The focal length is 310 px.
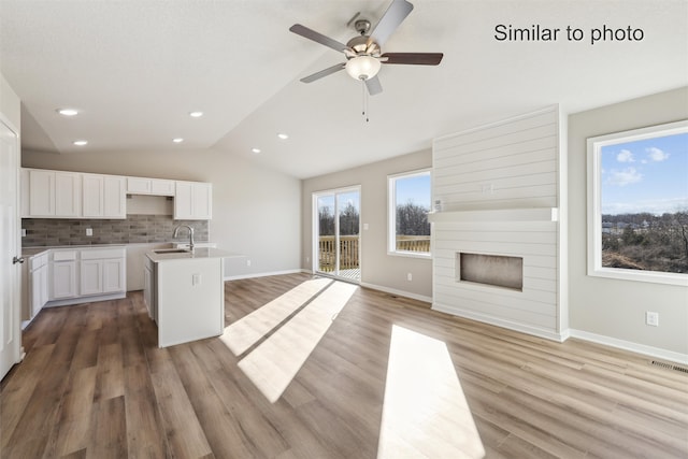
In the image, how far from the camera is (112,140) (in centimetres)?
482

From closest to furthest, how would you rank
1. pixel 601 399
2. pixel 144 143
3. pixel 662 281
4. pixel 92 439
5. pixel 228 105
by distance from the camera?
pixel 92 439
pixel 601 399
pixel 662 281
pixel 228 105
pixel 144 143

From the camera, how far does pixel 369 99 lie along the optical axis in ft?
12.7

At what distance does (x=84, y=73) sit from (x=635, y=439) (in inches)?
183

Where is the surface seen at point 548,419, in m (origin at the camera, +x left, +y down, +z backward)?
(-1.34, 1.25, -2.04)

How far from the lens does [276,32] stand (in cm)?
244

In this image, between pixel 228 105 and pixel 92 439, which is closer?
pixel 92 439

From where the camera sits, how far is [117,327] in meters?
3.86

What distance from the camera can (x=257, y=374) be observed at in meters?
2.63

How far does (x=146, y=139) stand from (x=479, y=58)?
4.97m

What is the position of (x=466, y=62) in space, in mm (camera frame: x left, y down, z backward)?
(-1152, -1573, -2928)

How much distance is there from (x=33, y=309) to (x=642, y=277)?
6.94 metres

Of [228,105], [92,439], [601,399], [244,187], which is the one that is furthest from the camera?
[244,187]

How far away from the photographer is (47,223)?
16.9ft

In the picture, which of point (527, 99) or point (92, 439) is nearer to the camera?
point (92, 439)

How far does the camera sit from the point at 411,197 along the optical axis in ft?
18.1

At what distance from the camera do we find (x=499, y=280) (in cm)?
405

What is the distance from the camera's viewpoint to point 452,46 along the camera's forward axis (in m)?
2.74

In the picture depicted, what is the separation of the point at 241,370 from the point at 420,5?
10.8 ft

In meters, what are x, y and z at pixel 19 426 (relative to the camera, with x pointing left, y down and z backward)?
(2.03, 1.23, -1.94)

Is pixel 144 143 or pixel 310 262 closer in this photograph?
pixel 144 143

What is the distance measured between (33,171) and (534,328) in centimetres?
731

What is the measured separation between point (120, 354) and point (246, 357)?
50.3 inches
